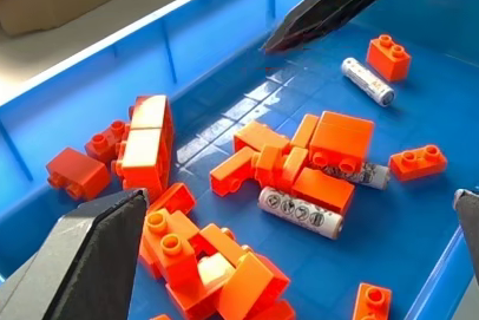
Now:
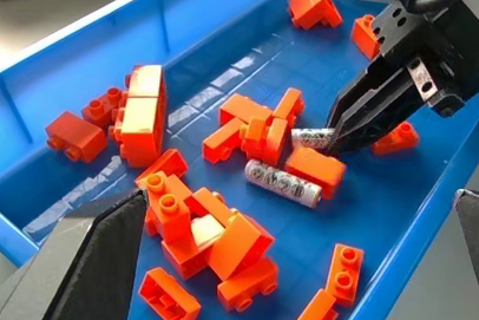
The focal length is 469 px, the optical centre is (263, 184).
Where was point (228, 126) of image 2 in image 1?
[238, 155]
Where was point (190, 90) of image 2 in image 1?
[199, 121]
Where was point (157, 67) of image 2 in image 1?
[161, 97]
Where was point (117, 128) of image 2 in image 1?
[119, 162]
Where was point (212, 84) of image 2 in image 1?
[223, 114]
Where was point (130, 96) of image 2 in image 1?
[132, 128]
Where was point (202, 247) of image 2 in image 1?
[210, 290]
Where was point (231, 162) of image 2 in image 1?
[242, 194]
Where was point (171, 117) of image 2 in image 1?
[180, 150]
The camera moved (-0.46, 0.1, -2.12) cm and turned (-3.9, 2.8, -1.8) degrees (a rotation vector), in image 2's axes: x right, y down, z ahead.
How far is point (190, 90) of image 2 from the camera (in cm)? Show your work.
In image 1: (199, 121)
Lens distortion: small
Without the rotation = (199, 121) rotated by (3.9, -2.8, 1.8) degrees = (177, 85)
Parallax in x = 177 - 190 = -13 px
Pixels from centre = 177 - 263 = -86 px
Depth = (focal length × move right - pixels from centre × move ahead) / parallax = (469 × (-0.46) - (-86) × (-2.12)) / (-13) = (-215.74 - 182.32) / (-13) = -398.06 / (-13) = 30.6 cm
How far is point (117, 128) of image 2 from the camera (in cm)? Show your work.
In image 1: (119, 162)
Lens distortion: small
Without the rotation = (119, 162) rotated by (3.9, -2.8, 1.8) degrees = (94, 124)
Parallax in x = 94 - 117 = -23 px
Pixels from centre = 94 - 263 = -169 px
Depth = (focal length × move right - pixels from centre × move ahead) / parallax = (469 × (-0.46) - (-169) × (-2.12)) / (-23) = (-215.74 - 358.28) / (-23) = -574.02 / (-23) = 25.0 cm
